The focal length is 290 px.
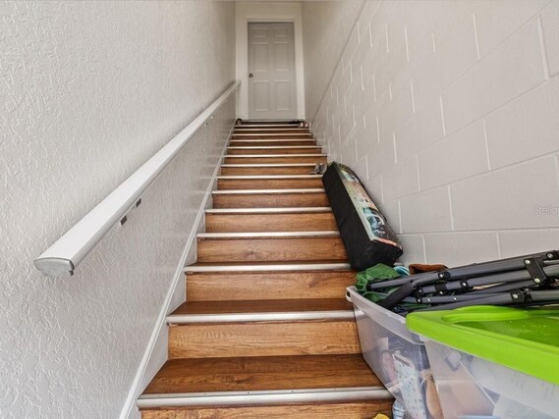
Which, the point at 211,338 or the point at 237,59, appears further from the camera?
the point at 237,59

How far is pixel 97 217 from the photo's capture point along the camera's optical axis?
0.58 metres

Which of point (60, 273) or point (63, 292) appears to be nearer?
point (60, 273)

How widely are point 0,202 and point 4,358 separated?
26cm

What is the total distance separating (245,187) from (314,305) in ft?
4.24

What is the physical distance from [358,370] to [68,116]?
3.80 ft

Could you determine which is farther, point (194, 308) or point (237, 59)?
point (237, 59)

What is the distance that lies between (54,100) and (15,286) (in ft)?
1.24

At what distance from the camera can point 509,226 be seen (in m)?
0.83

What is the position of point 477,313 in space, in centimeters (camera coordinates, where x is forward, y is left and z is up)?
(61, -41, -21)

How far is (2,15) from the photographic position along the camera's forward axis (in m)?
0.47

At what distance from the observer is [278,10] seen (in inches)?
193

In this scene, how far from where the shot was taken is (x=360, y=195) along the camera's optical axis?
1.64 metres

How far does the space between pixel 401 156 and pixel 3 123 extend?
1406 millimetres

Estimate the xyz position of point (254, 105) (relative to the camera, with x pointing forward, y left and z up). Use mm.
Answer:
(5052, 443, 1837)

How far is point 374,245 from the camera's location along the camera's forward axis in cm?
134

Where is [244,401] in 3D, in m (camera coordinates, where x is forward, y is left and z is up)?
(0.88, 0.11, -0.59)

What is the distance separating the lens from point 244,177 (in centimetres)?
235

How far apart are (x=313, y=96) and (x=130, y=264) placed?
11.8ft

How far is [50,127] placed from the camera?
57 centimetres

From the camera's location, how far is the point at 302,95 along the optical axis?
4.94 meters

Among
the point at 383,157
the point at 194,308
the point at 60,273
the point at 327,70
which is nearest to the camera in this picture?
the point at 60,273

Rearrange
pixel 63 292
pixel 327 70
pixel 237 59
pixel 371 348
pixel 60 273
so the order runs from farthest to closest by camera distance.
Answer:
pixel 237 59, pixel 327 70, pixel 371 348, pixel 63 292, pixel 60 273
